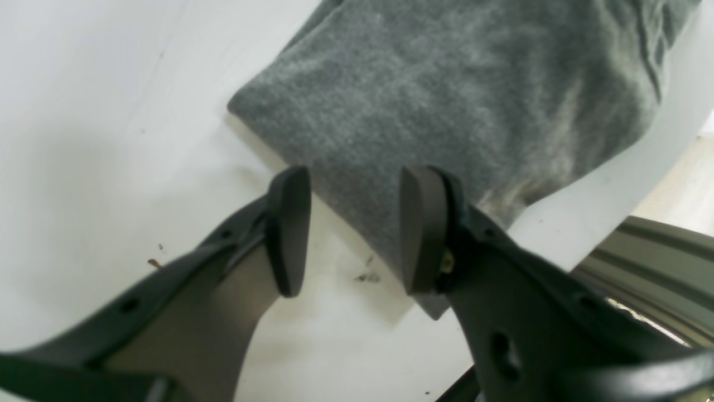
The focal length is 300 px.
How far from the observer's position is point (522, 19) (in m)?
0.160

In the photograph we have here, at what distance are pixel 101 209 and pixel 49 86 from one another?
0.237 feet

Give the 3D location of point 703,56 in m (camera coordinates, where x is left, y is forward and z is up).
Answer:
(-0.195, 0.169, 0.085)

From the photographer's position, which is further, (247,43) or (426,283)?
(247,43)

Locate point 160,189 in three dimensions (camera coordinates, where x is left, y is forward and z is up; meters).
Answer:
(0.117, 0.174, 0.009)

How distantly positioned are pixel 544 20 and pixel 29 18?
27.7 cm

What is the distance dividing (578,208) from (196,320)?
0.206 metres

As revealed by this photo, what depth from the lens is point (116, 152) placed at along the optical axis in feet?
0.562

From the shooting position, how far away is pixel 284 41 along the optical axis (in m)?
0.161

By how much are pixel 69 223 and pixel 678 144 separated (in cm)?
36.7

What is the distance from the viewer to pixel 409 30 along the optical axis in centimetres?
16.2

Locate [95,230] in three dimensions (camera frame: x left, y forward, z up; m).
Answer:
(0.159, 0.179, -0.016)

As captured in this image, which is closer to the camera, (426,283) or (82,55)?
(426,283)

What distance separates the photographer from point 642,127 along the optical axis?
0.172 meters

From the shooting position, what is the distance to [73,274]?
182mm

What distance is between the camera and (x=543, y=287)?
0.199 ft

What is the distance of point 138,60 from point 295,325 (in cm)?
17.7

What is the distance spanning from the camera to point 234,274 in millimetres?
74

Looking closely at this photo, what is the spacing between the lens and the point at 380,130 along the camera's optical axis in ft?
0.535

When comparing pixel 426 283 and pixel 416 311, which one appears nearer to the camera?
pixel 426 283

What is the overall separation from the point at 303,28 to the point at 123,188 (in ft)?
0.450
